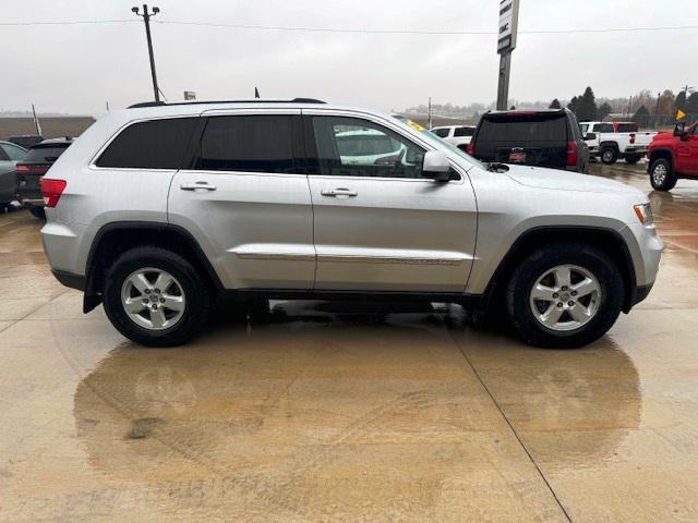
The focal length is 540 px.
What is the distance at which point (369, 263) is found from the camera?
3.90m

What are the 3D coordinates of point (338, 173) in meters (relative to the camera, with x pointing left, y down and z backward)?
(0.07, -0.63, -3.88)

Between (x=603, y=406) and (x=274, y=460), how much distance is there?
77.9 inches

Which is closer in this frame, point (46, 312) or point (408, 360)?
point (408, 360)

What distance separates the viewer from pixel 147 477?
262cm

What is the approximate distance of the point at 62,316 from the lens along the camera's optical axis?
16.4ft

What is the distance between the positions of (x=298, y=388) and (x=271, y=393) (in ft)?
0.60

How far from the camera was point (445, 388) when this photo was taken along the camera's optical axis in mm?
3496

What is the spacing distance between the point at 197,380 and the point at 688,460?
289 centimetres

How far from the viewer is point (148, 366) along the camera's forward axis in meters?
3.88

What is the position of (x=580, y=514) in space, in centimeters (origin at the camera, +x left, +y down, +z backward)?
(-101, 110, -235)

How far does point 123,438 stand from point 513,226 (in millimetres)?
2806

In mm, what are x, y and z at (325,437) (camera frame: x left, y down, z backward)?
(128, 961, -2953)

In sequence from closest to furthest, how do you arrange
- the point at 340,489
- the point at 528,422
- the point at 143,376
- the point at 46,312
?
1. the point at 340,489
2. the point at 528,422
3. the point at 143,376
4. the point at 46,312

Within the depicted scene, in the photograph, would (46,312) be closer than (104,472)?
No

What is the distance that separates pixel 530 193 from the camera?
3822 millimetres

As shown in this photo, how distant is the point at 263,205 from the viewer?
3.83m

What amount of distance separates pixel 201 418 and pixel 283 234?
4.55ft

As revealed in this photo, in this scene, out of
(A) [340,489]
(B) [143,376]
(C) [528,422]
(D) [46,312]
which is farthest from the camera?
(D) [46,312]

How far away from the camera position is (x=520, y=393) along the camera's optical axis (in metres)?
3.42

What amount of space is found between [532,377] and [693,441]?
38.6 inches

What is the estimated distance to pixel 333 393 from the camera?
11.3 feet
